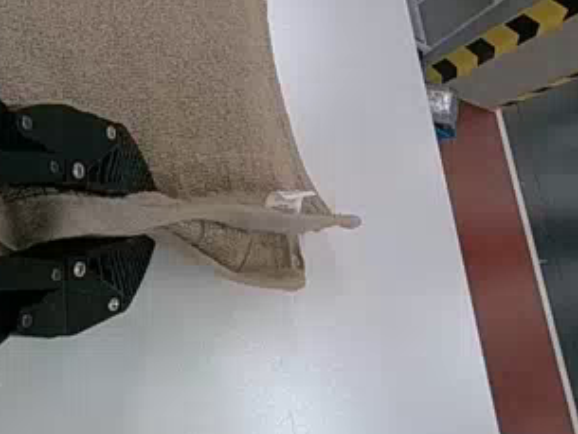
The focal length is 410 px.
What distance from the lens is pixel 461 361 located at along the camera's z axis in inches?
13.09

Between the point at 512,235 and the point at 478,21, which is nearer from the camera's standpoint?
the point at 478,21

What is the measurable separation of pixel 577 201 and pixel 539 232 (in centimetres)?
97.2

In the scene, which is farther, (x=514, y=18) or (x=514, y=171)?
(x=514, y=171)

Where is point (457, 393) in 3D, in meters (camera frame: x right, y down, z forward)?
(0.132, 0.138, 0.320)

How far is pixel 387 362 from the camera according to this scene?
0.281 metres

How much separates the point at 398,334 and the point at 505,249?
7.675 feet

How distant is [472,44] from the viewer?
198.2 centimetres

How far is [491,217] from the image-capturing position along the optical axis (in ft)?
7.608

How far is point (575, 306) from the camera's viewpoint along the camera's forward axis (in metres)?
2.727

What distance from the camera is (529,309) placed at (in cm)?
236.5

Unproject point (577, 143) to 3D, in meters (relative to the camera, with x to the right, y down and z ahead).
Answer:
(2.572, -0.660, 3.650)

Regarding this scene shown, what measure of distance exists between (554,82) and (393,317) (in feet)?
8.923

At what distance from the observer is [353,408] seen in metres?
0.253

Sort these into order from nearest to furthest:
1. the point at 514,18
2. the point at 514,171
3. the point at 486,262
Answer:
the point at 514,18 < the point at 486,262 < the point at 514,171

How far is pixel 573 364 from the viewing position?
98.18 inches

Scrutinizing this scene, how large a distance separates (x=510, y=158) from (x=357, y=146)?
2731 mm

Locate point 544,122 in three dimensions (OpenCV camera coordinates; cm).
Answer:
(202.0, -74.9, 323.1)

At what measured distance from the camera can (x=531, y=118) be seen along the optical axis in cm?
306.5

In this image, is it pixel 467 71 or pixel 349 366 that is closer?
pixel 349 366

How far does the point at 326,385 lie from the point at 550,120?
3.836 m

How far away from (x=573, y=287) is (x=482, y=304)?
1.198m

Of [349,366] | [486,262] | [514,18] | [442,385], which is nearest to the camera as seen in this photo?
[349,366]
